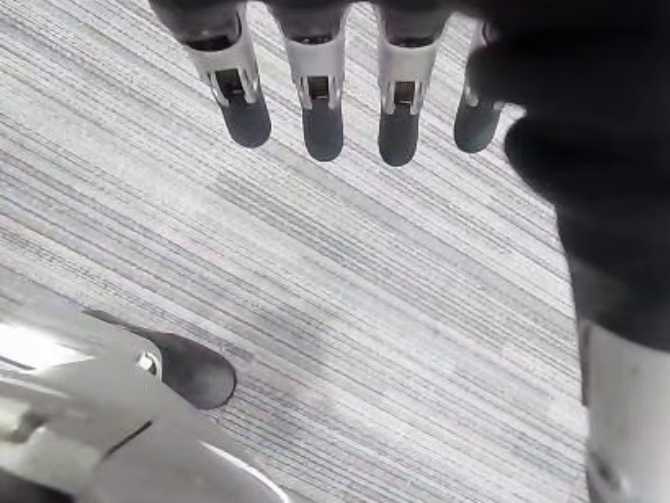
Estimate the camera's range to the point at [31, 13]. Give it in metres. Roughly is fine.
About 0.58 m.
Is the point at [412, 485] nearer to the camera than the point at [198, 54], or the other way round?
The point at [198, 54].
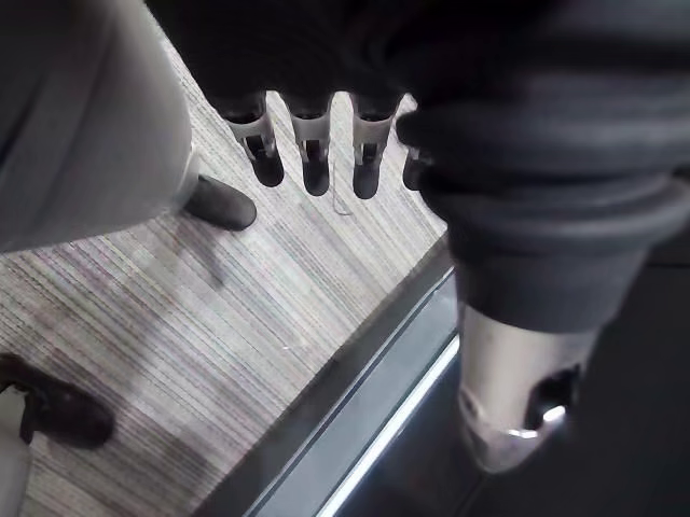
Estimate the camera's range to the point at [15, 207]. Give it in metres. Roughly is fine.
About 0.14 m.
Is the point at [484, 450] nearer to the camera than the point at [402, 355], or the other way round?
The point at [484, 450].
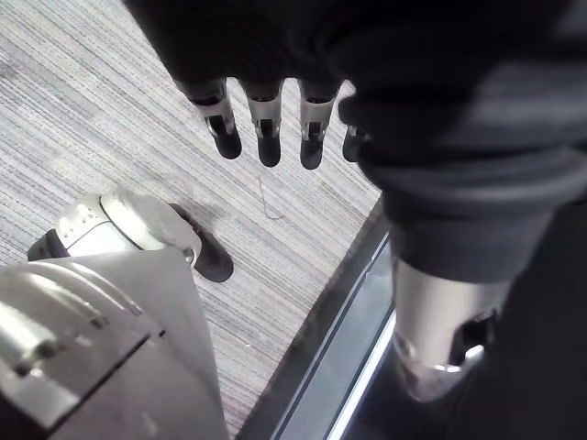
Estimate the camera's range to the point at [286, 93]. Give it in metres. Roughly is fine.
About 0.66 m.
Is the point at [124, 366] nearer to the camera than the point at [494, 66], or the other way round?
The point at [494, 66].
